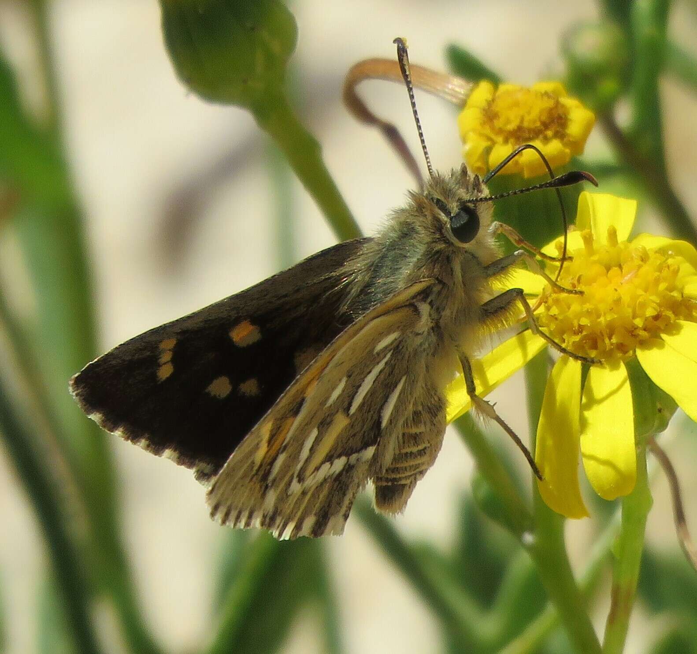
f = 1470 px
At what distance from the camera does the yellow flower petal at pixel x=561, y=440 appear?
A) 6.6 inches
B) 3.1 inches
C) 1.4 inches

B) 3.1 inches

